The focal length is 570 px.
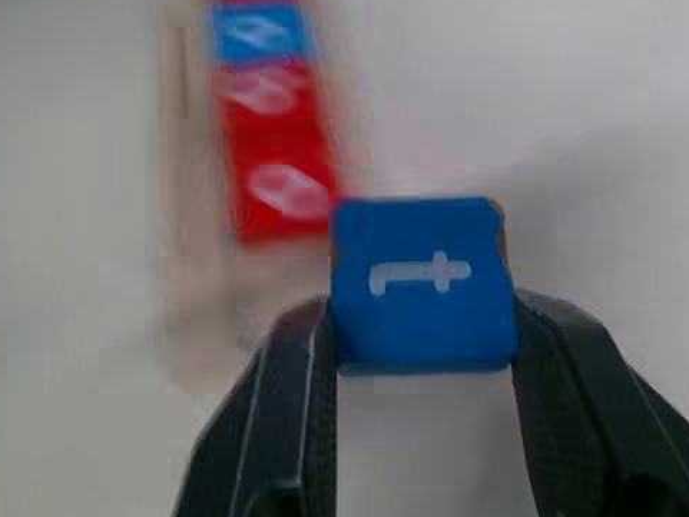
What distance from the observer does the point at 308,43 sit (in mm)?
192

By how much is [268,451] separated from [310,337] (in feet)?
0.065

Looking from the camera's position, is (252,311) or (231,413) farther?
(252,311)

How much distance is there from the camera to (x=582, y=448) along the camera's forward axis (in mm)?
63

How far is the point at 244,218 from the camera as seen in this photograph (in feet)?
0.524

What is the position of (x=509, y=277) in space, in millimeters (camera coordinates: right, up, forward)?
(28, -3, 95)

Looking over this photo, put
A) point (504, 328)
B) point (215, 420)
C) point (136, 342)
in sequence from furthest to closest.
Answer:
point (136, 342) → point (504, 328) → point (215, 420)

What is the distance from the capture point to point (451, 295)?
0.311 ft

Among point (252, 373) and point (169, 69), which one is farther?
point (169, 69)

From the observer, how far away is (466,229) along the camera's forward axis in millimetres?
99

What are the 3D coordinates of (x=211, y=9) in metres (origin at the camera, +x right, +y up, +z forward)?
(-0.046, 0.087, 0.201)

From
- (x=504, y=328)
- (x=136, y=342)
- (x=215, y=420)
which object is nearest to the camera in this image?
(x=215, y=420)

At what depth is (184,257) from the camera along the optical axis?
155 mm

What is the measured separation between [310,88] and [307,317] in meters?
0.114

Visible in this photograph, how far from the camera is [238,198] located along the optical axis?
0.163m

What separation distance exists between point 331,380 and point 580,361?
0.113 ft

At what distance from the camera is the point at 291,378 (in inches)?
2.75

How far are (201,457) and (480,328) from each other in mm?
50

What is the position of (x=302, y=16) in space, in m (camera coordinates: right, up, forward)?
(-0.014, 0.084, 0.198)

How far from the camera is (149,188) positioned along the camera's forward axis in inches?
6.61

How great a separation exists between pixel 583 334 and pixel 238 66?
0.149 meters

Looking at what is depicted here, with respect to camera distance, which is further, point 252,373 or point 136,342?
point 136,342
